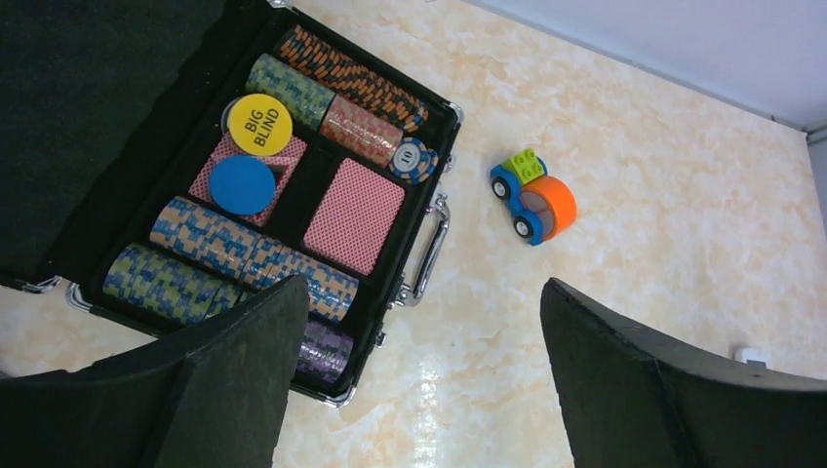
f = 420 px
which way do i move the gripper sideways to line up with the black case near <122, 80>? left
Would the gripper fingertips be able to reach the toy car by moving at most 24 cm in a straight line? nope
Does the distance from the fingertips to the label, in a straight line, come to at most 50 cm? yep
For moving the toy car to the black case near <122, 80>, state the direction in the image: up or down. up
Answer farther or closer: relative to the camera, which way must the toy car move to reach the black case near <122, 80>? closer
